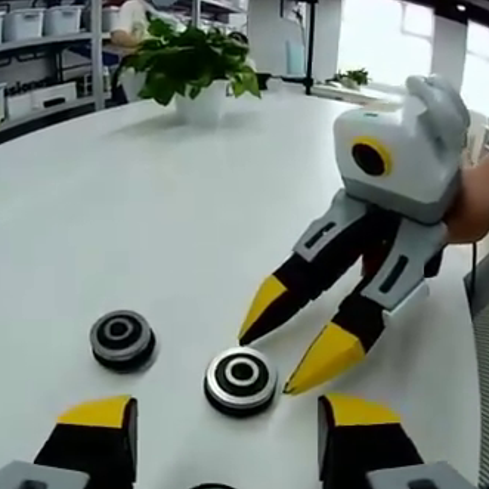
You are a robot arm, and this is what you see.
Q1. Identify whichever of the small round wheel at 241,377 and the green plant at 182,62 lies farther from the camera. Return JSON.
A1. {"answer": "green plant"}

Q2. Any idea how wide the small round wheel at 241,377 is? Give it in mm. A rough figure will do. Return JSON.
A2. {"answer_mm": 42}

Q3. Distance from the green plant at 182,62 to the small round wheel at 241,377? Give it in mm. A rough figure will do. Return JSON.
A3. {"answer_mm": 754}

